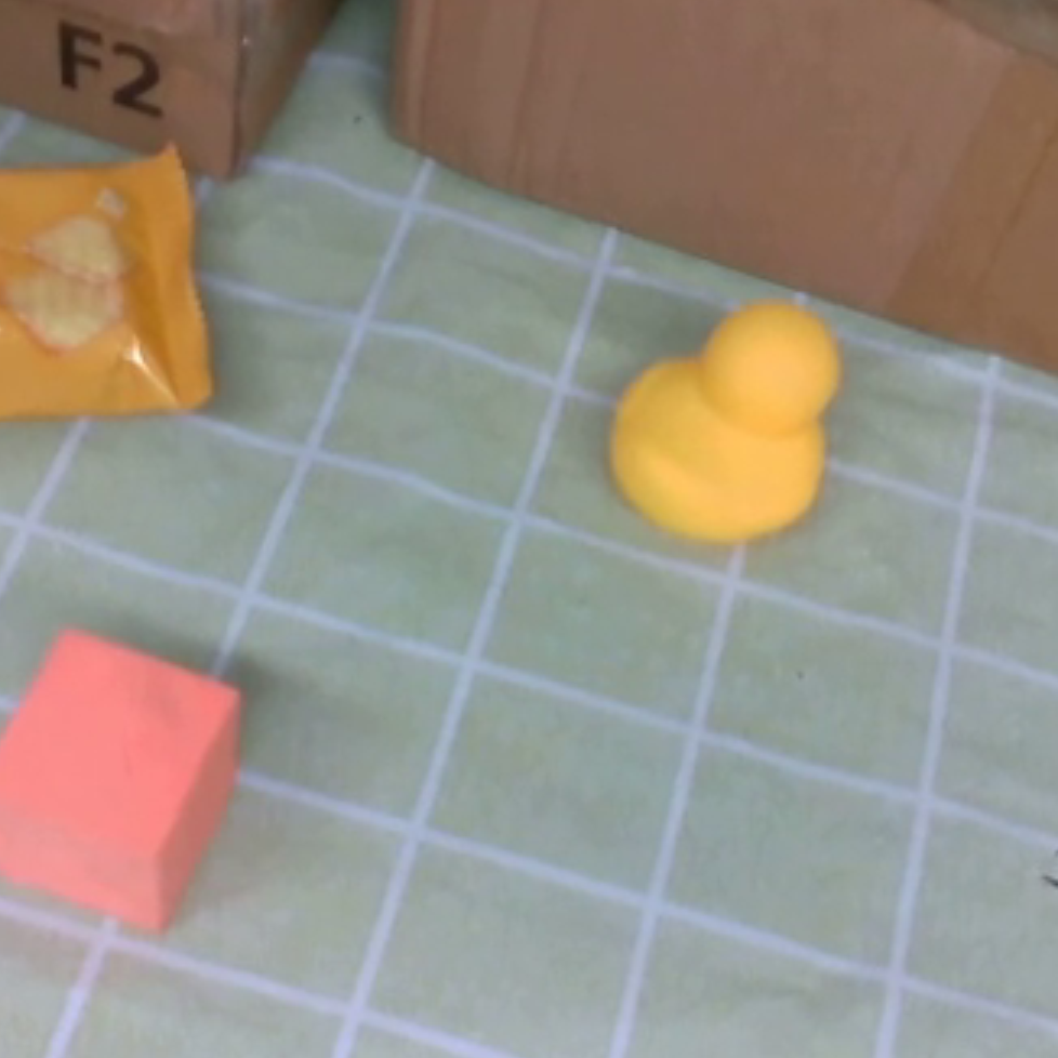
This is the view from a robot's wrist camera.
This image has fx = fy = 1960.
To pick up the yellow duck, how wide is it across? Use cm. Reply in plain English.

The span of the yellow duck from edge to edge is 4.4cm.

